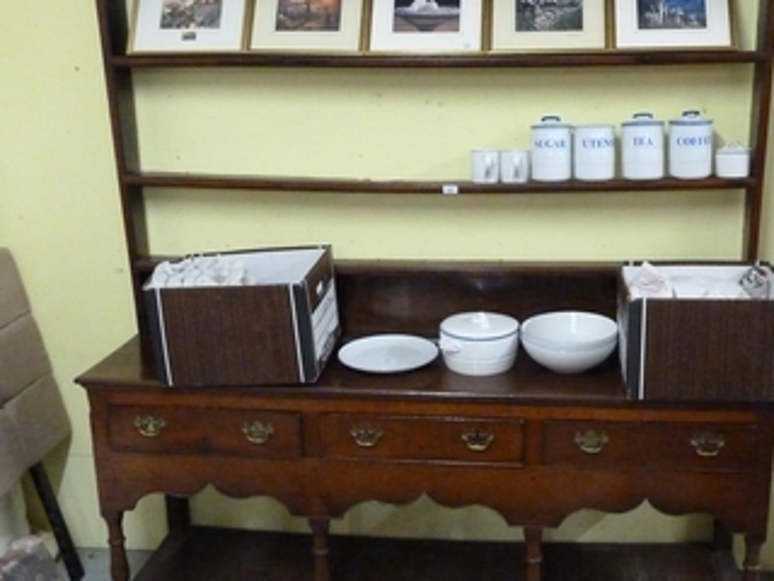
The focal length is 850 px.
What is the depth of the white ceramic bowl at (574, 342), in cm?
207.2
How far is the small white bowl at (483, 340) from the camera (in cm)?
205.5
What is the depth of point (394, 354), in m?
2.21
